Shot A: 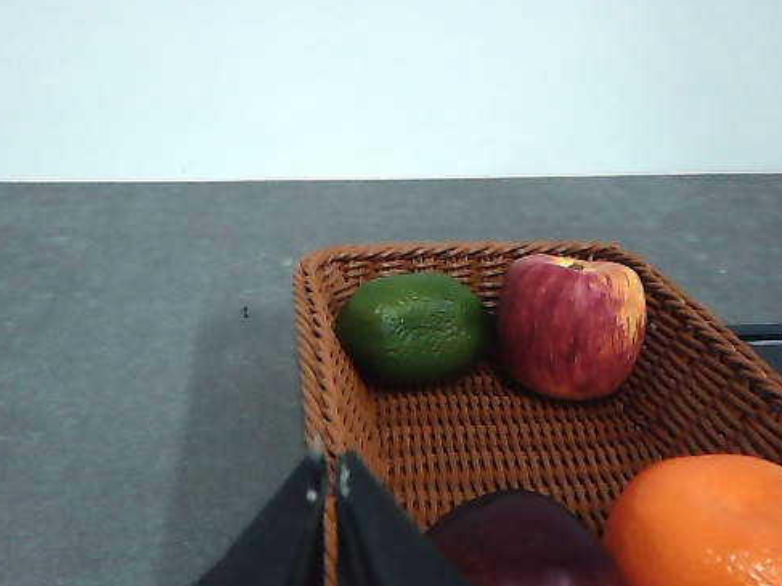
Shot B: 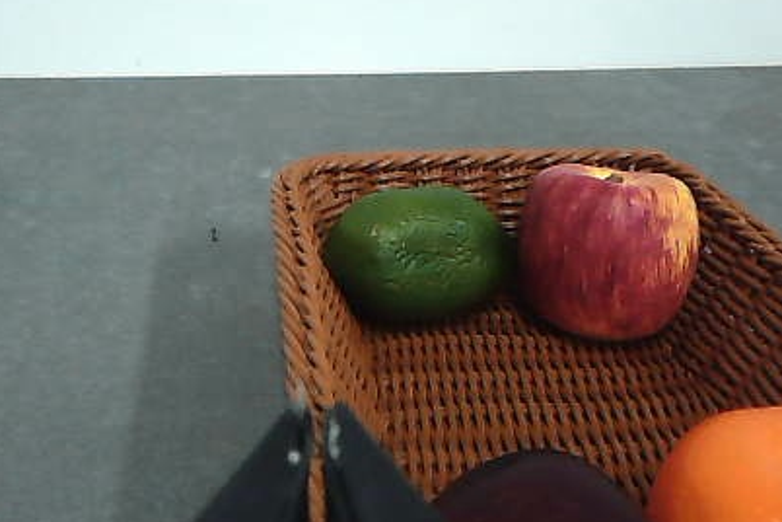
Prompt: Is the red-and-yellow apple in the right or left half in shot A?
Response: right

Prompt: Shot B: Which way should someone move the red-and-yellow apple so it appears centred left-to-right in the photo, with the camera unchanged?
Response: left

